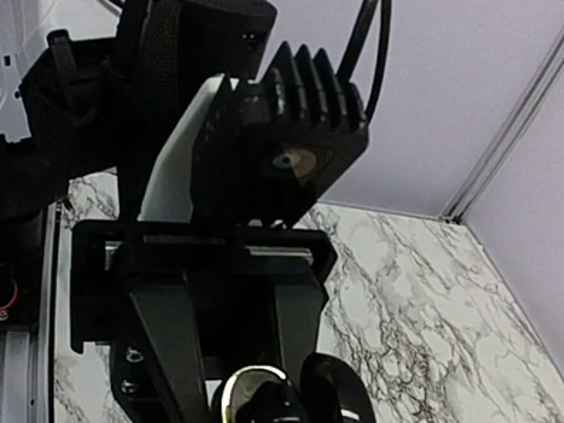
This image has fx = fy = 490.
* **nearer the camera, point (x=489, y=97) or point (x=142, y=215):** point (x=142, y=215)
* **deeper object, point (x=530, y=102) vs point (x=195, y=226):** point (x=530, y=102)
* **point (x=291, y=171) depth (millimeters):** 124
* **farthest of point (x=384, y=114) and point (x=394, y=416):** point (x=384, y=114)
